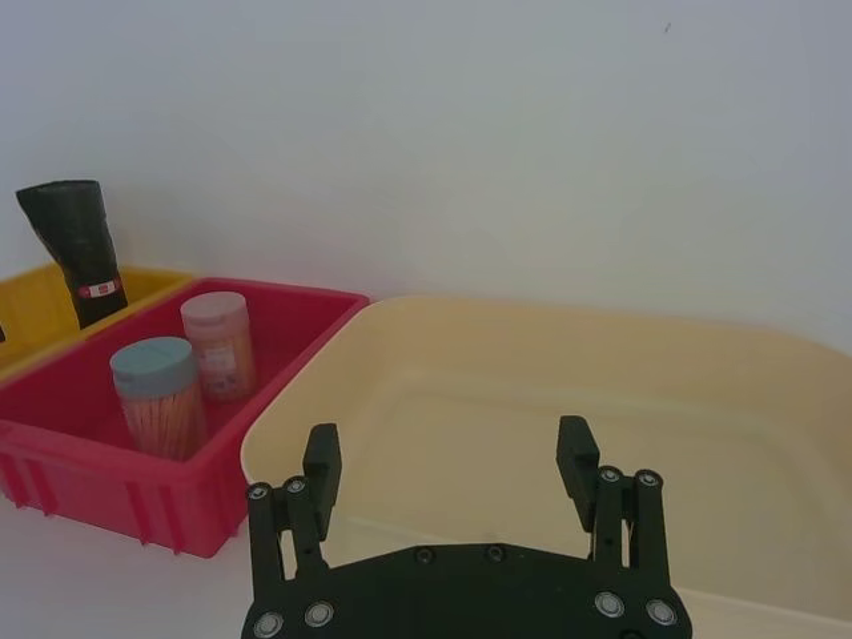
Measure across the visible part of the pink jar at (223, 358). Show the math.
Physical size ≈ 8.8 cm
Edge pixels: (210, 294), (232, 399)
Apparent size = √((232 − 210)² + (399 − 294)²) = 107 px
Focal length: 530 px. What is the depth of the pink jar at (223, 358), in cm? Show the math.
Depth = focal length × physical size / apparent size = 530 × 8.8 / 107 = 43.6 cm
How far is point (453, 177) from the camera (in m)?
0.409
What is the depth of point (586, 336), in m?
0.412
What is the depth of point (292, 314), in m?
0.480
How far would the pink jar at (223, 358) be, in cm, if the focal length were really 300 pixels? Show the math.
Depth = focal length × physical size / apparent size = 300 × 8.8 / 107 = 24.7 cm
